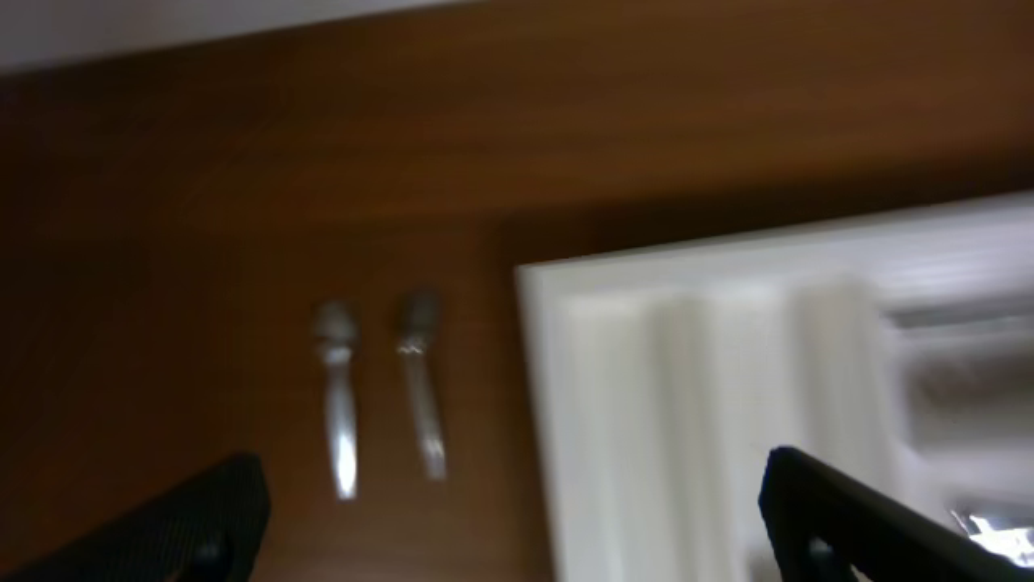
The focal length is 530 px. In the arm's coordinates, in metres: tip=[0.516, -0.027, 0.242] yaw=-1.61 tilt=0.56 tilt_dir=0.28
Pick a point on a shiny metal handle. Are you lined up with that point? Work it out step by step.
Shiny metal handle: at (414, 362)
Going straight down, the gripper lands at: (590, 373)
Error right in the image ~ -0.120 m
Error up in the image ~ 0.004 m
Image right, in the arm's axes = (cos(yaw), sin(yaw)) = (cos(-1.61), sin(-1.61)) = (-0.039, -0.999)
Image up, in the arm's axes = (-sin(yaw), cos(yaw)) = (0.999, -0.039)
Move = error right * image right + error up * image up = -0.120 * (-0.039, -0.999) + 0.004 * (0.999, -0.039) = (0.009, 0.120) m
Goal = tip + move = (0.516, -0.027) + (0.009, 0.120) = (0.525, 0.093) m
Length of the move = sqrt(0.009**2 + 0.120**2) = 0.120 m
Lined up (within 0.02 m)? 0.120 >= 0.02, so no
